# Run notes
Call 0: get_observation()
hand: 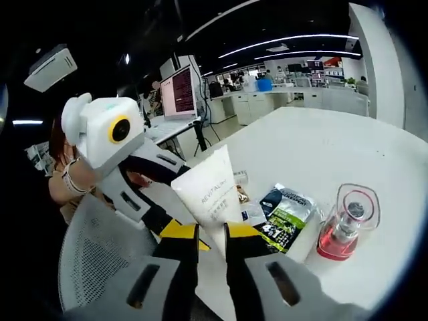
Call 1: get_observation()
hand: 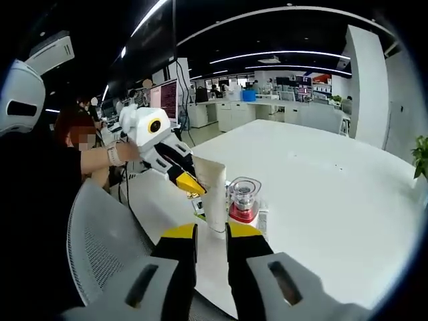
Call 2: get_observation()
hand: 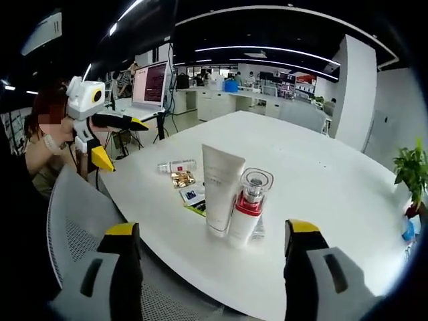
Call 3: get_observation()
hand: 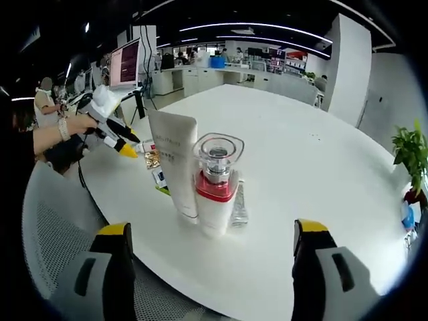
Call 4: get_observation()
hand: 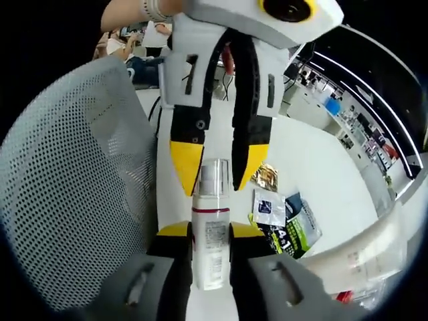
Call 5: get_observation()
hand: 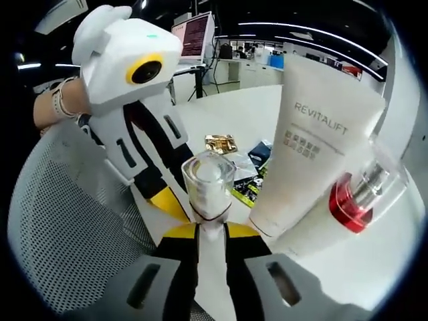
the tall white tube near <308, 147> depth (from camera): 0.2ft.
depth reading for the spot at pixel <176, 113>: 0.4ft.
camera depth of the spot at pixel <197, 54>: 1.4ft.
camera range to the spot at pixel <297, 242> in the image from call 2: 0.2ft.
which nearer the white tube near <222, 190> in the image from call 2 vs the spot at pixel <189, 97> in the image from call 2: The white tube near <222, 190> in the image from call 2.
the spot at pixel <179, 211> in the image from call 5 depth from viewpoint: 0.4ft.
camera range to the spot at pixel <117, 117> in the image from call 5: 0.3ft.
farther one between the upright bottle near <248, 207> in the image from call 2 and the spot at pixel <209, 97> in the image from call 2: The spot at pixel <209, 97> in the image from call 2.
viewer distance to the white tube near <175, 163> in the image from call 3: 0.4ft.
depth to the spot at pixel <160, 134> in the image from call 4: 0.8ft.
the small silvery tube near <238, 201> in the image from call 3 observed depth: 0.7ft.
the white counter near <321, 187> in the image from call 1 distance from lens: 1.1ft.
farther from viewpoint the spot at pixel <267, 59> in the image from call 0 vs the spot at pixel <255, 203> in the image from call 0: The spot at pixel <267, 59> in the image from call 0.
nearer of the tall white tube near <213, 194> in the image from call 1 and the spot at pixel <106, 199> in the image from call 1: The tall white tube near <213, 194> in the image from call 1.
